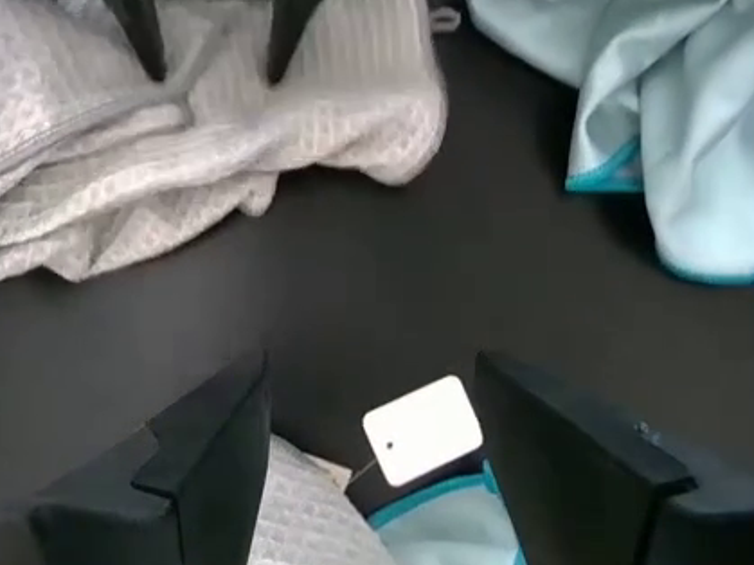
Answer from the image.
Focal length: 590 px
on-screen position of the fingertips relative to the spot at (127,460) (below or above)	Above.
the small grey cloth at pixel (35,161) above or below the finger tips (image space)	Above.
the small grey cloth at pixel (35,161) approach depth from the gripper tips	121 millimeters.
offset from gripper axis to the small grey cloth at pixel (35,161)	Left: 117 millimeters; up: 26 millimeters.
